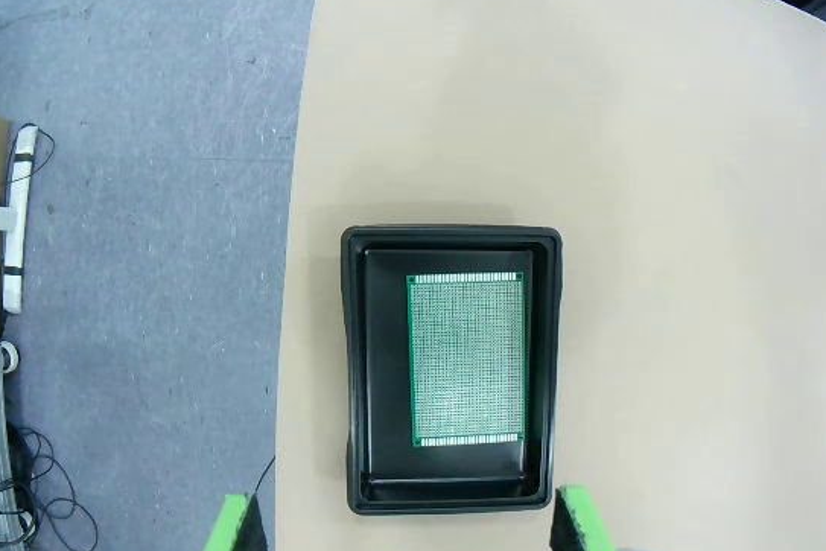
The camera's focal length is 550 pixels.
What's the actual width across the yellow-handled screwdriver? I can't find the yellow-handled screwdriver in this picture.
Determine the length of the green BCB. 0.12 metres.
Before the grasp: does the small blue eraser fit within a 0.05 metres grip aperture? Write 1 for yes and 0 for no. I don't see a small blue eraser.
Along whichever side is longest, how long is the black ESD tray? I'd put the black ESD tray at 0.19 metres.
